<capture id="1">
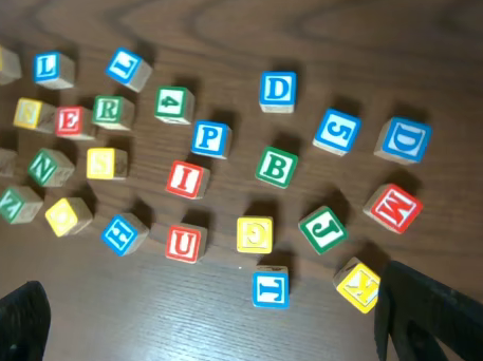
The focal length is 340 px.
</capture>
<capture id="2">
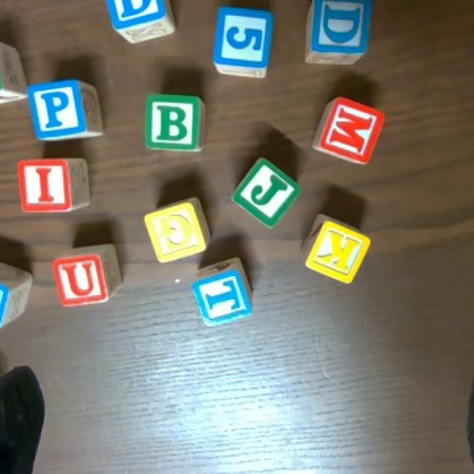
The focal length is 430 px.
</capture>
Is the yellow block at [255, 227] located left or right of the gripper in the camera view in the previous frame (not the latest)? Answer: right
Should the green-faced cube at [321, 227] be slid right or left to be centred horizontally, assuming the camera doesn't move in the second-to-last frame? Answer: left
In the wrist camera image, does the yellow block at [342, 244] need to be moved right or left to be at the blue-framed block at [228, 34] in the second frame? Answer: left
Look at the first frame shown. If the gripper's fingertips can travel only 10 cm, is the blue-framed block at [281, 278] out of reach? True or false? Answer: true
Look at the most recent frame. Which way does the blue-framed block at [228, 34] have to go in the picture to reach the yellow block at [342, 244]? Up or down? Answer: down
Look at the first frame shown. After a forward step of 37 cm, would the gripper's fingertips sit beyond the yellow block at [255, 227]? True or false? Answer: true
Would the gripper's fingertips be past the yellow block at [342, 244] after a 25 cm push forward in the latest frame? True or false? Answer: true
